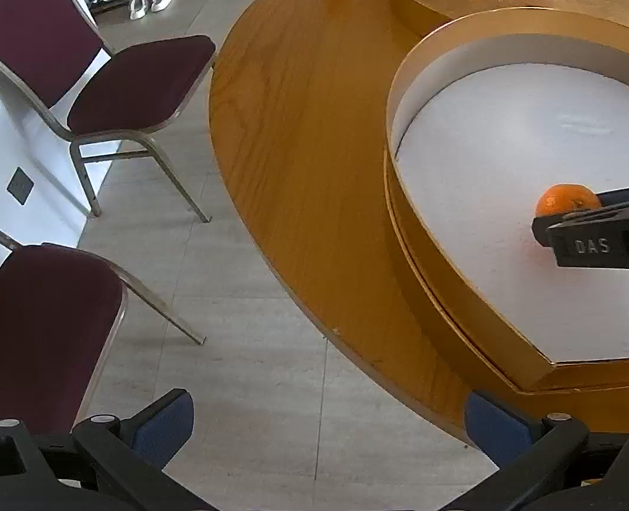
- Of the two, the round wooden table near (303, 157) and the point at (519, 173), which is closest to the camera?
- the point at (519, 173)
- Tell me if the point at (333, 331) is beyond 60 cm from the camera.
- nope
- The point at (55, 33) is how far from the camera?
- 96.9 cm
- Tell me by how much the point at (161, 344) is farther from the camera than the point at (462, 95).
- 74.7 cm
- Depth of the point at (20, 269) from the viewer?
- 77.1 cm
